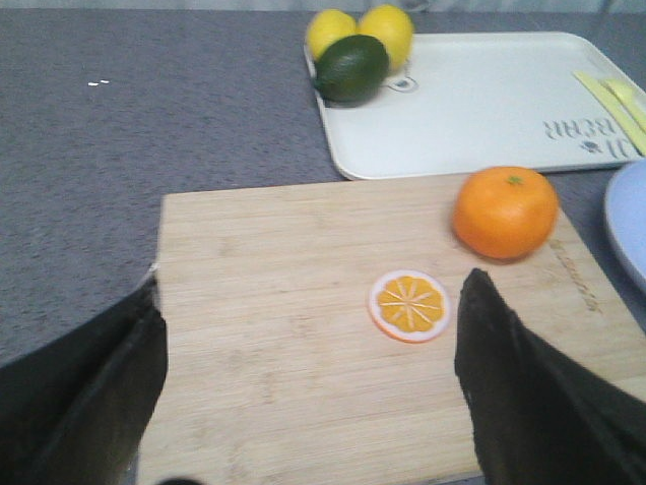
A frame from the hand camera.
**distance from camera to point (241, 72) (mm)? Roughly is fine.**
approximately 553 millimeters

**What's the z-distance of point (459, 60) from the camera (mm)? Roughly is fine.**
approximately 599 millimeters

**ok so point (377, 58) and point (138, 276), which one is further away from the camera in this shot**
point (377, 58)

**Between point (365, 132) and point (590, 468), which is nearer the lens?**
point (590, 468)

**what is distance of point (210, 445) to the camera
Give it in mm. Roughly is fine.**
approximately 277 millimeters

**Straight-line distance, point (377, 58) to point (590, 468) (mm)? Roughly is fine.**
approximately 470 millimeters

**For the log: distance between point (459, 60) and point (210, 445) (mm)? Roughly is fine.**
approximately 514 millimeters

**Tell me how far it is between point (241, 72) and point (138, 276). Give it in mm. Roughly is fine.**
approximately 289 millimeters

